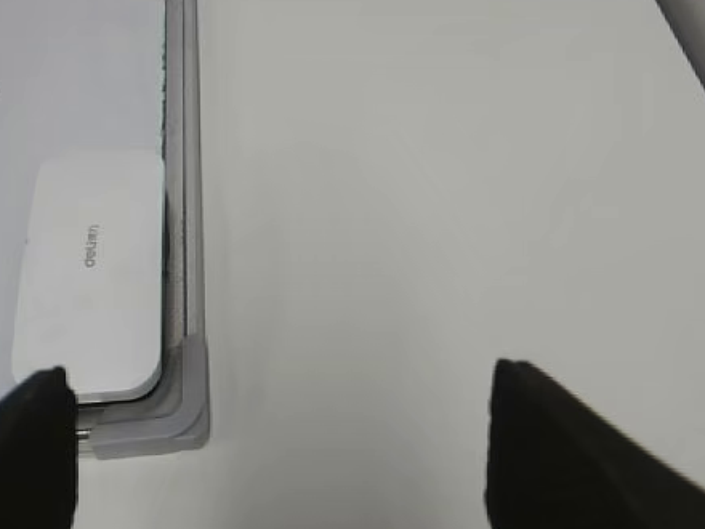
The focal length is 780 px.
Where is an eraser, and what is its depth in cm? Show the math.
Pixel: (92, 273)
Edge pixels: (20, 275), (160, 277)
Apparent span = sqrt((160 - 20)^2 + (277 - 275)^2) = 140 px
Actual span: about 5.9 cm
Depth = focal length * actual span / apparent span = 780 * 5.9 / 140 = 32.9 cm
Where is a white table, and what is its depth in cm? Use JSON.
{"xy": [412, 186], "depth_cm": 41.1}
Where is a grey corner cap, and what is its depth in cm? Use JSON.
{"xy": [172, 404], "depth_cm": 32.9}
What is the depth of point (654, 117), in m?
0.436
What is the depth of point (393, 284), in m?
0.378
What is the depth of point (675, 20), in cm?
50.5
